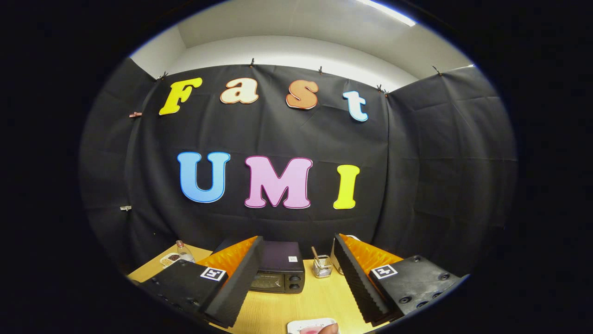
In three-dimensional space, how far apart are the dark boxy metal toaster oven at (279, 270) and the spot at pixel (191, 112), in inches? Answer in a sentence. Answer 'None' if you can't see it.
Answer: The spot at pixel (191, 112) lies at a distance from the dark boxy metal toaster oven at (279, 270) of about 41.2 inches.
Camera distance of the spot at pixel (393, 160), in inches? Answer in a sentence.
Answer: Looking through the camera, the spot at pixel (393, 160) is about 37.7 inches away.
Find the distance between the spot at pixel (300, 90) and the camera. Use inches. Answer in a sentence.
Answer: The z-distance from the camera to the spot at pixel (300, 90) is 34.1 inches.
